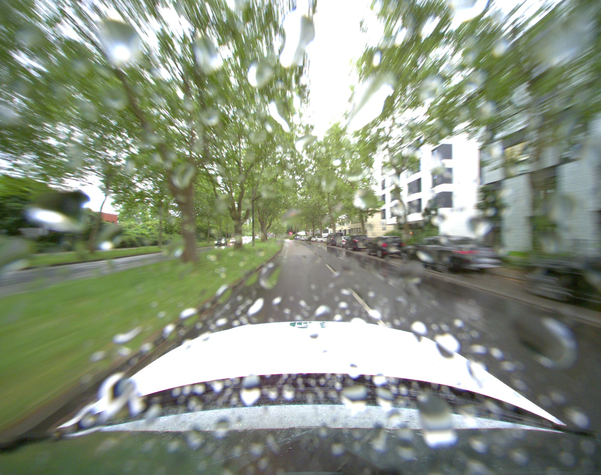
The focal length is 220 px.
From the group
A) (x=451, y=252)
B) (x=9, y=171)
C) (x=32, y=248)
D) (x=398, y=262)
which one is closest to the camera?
(x=451, y=252)

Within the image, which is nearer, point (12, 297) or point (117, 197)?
point (12, 297)

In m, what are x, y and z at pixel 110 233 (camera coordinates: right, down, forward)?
(-30.77, -0.42, 35.52)

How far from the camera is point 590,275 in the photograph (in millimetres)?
4257

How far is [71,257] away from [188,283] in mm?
19301

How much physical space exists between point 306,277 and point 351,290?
252cm

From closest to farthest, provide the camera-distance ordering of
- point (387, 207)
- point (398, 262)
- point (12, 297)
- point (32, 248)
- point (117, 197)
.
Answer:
point (12, 297)
point (398, 262)
point (32, 248)
point (117, 197)
point (387, 207)

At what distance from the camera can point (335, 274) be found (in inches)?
354

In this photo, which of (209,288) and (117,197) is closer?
(209,288)

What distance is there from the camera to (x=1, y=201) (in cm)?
2048

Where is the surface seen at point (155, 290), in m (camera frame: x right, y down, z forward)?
(-3.66, 1.32, 5.51)

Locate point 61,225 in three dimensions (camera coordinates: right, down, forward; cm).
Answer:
(-3007, -131, 2779)

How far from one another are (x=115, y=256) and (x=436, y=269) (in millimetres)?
24748

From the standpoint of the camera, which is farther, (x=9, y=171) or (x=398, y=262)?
(x=9, y=171)

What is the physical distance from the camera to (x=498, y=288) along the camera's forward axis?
19.7 ft

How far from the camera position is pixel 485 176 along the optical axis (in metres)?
22.3

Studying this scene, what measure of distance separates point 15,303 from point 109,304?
201 centimetres

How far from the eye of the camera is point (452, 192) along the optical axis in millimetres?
28547

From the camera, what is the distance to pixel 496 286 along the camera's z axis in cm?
633

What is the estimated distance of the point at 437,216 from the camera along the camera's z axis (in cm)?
2963

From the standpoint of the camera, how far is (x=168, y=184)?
949 cm

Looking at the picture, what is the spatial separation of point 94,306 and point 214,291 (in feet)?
7.41

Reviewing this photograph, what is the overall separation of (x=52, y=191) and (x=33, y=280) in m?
17.7
